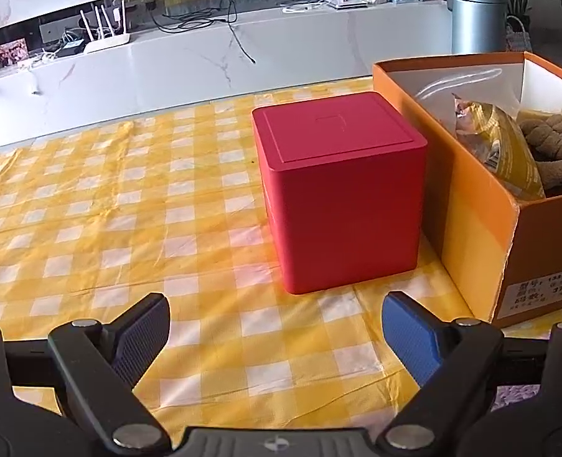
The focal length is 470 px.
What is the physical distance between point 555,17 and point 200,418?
283.3 centimetres

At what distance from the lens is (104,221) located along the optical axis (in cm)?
48.8

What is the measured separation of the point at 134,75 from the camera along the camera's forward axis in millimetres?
1747

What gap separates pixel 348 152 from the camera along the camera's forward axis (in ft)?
1.044

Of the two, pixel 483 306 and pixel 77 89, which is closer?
pixel 483 306

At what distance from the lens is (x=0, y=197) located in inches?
22.29

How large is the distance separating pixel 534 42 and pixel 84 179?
2.496 meters

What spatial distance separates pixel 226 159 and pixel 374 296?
28.6cm

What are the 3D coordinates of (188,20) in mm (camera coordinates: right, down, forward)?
(-404, -896, 1845)

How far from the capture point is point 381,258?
1.204ft

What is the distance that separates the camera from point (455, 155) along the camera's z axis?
0.322m

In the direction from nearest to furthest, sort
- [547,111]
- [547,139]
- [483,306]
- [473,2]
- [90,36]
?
[483,306]
[547,139]
[547,111]
[473,2]
[90,36]

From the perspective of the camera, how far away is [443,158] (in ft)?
1.125

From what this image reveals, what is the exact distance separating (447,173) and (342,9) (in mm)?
1676

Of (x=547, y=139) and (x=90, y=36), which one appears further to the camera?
(x=90, y=36)

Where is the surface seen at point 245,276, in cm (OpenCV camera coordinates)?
(-3.1, 4.1, 40.1)

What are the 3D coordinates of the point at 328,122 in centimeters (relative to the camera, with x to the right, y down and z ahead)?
(3.8, -8.3, 35.9)

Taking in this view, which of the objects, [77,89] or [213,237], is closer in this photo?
[213,237]

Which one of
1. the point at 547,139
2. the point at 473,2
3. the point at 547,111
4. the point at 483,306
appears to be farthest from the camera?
the point at 473,2

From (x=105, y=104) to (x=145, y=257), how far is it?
1.575m

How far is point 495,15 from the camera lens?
1.624m

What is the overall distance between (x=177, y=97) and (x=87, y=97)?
383 mm

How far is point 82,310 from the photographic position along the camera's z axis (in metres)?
0.380
